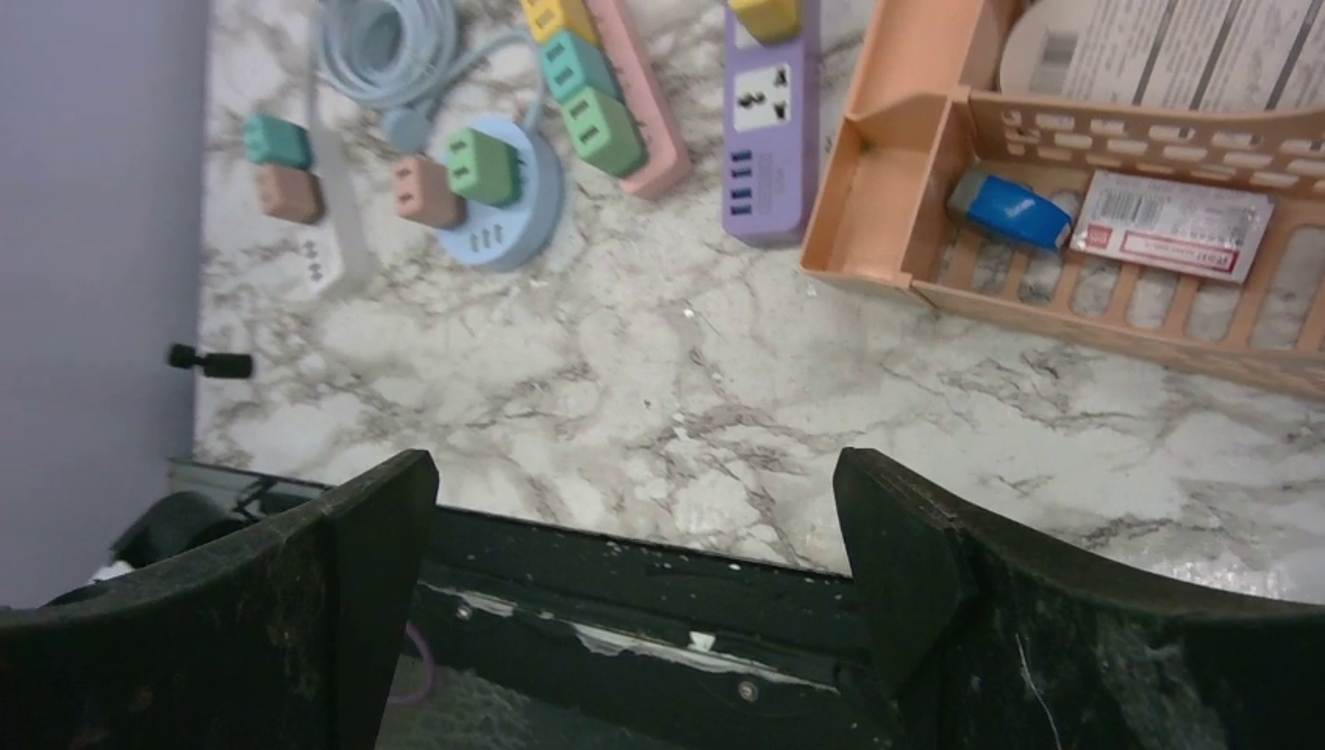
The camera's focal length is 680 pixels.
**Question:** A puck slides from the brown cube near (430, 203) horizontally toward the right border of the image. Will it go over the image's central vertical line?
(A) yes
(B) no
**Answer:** A

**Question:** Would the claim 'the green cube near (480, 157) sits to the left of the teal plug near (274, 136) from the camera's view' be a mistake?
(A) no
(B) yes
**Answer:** B

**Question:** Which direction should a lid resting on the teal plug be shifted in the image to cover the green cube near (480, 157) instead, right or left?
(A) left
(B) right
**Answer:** B

